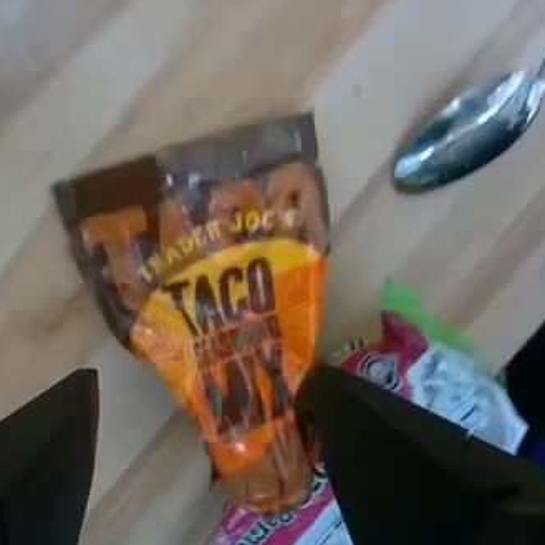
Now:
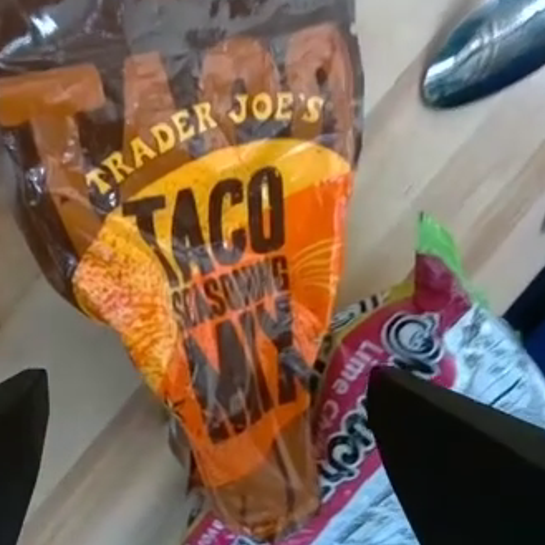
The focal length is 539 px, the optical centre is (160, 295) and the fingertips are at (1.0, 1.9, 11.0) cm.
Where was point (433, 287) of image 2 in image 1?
[393, 335]
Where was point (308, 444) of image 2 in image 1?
[296, 448]
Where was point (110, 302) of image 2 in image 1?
[153, 349]
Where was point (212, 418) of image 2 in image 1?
[221, 425]
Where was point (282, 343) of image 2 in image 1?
[274, 375]
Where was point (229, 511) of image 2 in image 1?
[239, 494]
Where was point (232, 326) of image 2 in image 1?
[237, 364]
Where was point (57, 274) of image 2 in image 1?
[119, 331]
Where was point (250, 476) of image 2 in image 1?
[251, 468]
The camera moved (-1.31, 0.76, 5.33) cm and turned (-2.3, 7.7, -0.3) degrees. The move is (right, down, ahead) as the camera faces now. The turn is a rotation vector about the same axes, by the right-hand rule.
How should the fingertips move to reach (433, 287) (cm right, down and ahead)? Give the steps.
In image 1: (393, 335)
Lens distortion: small
With the camera's turn undone = (393, 335) rotated by (2.3, -7.7, 0.3) degrees = (311, 313)
Parallax in x = 311 - 433 = -122 px
Pixels from centre = 311 - 160 = 151 px
Depth = (focal length * move right - pixels from centre * move ahead) / parallax = (539 * (-1.31) - 151 * 5.33) / (-122) = (-706.09 - 804.83) / (-122) = -1510.92 / (-122) = 12.4 cm
Right of the camera = (x - centre x) * depth / focal length = (433 - 160) * 12.4 / 539 = 6.3 cm
Down from the camera = (y - centre y) * depth / focal length = (287 - 295) * 12.4 / 539 = -0.2 cm
From the fingertips = (right, down, depth) - fingertips = (6.3, -0.2, 12.4) - (1.0, 1.9, 11.0) = (5.3, -2.1, 1.4) cm
Between the fingers? no
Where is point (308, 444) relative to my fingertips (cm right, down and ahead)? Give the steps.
In image 1: (296, 448)
Lens distortion: small
With the camera's turn undone = (296, 448) rotated by (2.3, -7.7, 0.3) degrees = (219, 422)
Parallax in x = 219 - 308 = -89 px
Pixels from centre = 219 - 160 = 59 px
Depth = (focal length * move right - pixels from centre * move ahead) / parallax = (539 * (-1.31) - 59 * 5.33) / (-89) = (-706.09 - 314.47) / (-89) = -1020.56 / (-89) = 11.5 cm
Right of the camera = (x - centre x) * depth / focal length = (308 - 160) * 11.5 / 539 = 3.2 cm
Down from the camera = (y - centre y) * depth / focal length = (444 - 295) * 11.5 / 539 = 3.2 cm
From the fingertips = (right, down, depth) - fingertips = (3.2, 3.2, 11.5) - (1.0, 1.9, 11.0) = (2.2, 1.3, 0.5) cm
Between the fingers? maybe
